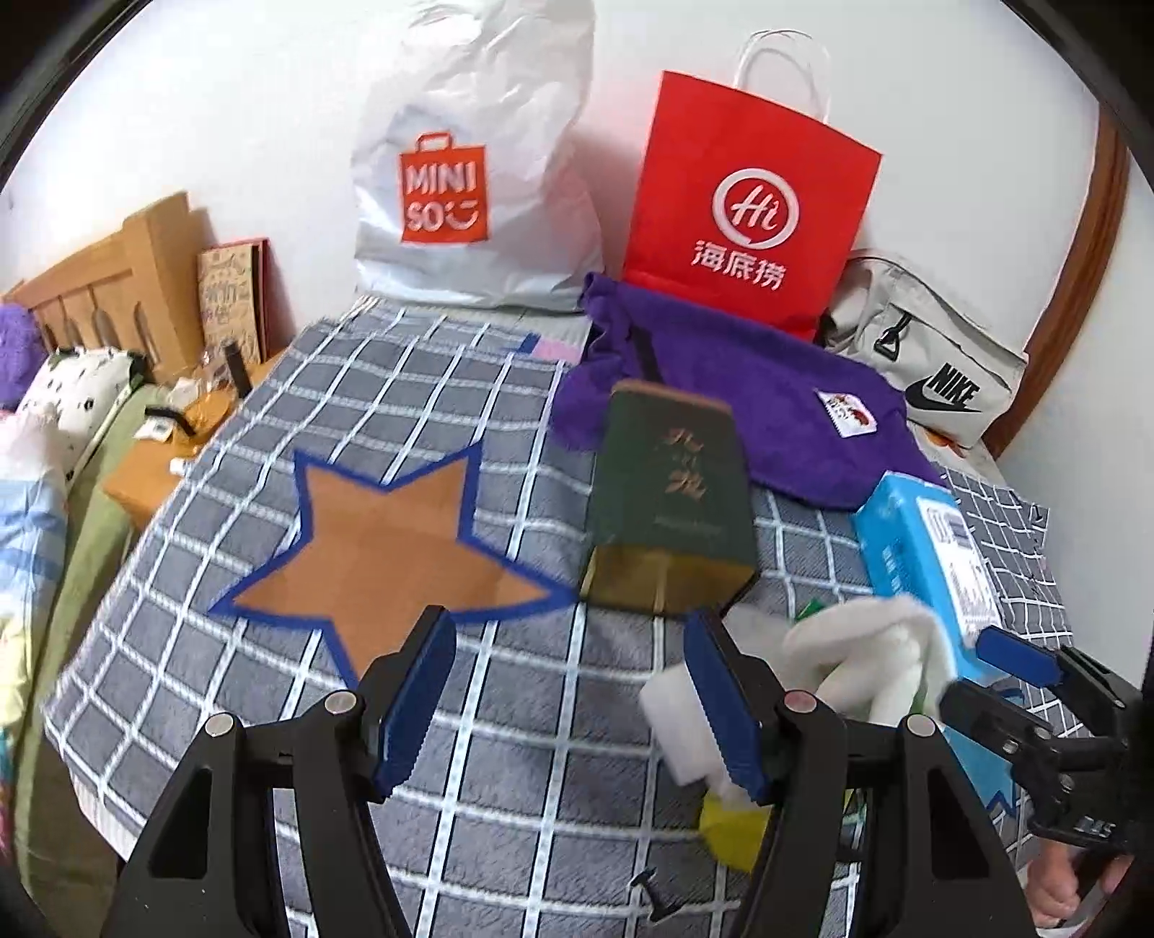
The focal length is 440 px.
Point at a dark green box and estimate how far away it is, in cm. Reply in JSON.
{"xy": [664, 498], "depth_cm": 19.7}
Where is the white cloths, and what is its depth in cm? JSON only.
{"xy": [866, 650], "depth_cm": 13.8}
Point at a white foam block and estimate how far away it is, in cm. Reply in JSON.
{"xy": [668, 722], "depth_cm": 16.3}
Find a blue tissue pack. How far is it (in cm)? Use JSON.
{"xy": [931, 549], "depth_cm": 21.2}
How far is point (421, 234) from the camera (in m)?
0.319
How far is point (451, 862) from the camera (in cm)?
13.4
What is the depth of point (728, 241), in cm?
35.9
